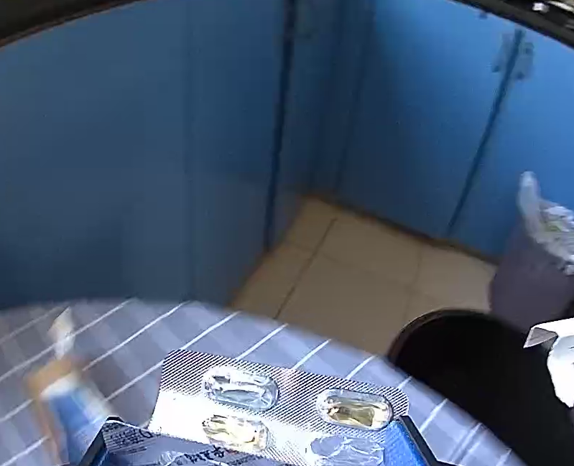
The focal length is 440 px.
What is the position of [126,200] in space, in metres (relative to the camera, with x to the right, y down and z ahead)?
(-0.198, -0.045, 0.528)

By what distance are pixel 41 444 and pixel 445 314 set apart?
344 mm

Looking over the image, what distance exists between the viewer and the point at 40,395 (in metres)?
0.183

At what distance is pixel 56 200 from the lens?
404 millimetres

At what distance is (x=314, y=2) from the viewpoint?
864 mm

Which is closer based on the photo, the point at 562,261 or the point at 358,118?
the point at 562,261

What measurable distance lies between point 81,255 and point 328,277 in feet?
2.676

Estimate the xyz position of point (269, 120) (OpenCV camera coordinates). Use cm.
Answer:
(-3.3, -23.5, 90.6)

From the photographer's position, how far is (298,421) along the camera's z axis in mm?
119

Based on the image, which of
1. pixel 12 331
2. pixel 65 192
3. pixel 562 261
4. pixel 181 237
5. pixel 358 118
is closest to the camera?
pixel 12 331

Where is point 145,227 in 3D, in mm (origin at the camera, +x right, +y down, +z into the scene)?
(-194, -12, 592)

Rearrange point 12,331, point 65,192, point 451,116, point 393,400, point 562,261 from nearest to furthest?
point 393,400 → point 12,331 → point 65,192 → point 562,261 → point 451,116

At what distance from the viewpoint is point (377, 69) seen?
3.767ft

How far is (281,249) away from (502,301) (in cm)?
64.9

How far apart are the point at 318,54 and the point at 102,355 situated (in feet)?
3.153

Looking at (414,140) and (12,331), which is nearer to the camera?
(12,331)

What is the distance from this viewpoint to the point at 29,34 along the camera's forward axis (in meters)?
0.300

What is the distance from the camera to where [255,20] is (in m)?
0.688

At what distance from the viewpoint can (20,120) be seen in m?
0.327

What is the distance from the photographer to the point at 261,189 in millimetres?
1009

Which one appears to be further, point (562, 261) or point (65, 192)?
point (562, 261)

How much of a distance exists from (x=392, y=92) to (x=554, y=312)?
74.1cm

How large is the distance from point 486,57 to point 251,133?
0.656 m
